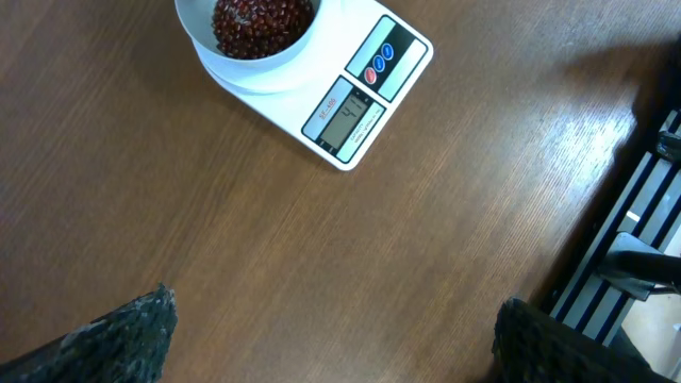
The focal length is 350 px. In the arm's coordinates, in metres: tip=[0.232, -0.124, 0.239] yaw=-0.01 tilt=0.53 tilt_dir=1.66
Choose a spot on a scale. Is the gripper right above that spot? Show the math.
Scale: at (330, 86)
Where the gripper would land: (354, 243)
Gap right in the picture ≈ -0.023 m
Gap up in the picture ≈ 0.150 m
Picture right, in the arm's axes = (cos(yaw), sin(yaw)) = (cos(-0.01), sin(-0.01)) = (1.000, -0.010)
Picture up, in the arm's axes = (-sin(yaw), cos(yaw)) = (0.010, 1.000)
Move = gap right · picture right + gap up · picture up = -0.023 · (1.000, -0.010) + 0.150 · (0.010, 1.000) = (-0.021, 0.150) m
New position = tip + move = (0.232, -0.124) + (-0.021, 0.150) = (0.211, 0.026) m
Distance to move = √((-0.021)² + 0.150²) = 0.151 m
Lined up (within 0.02 m)? 0.151 ≥ 0.02, so no
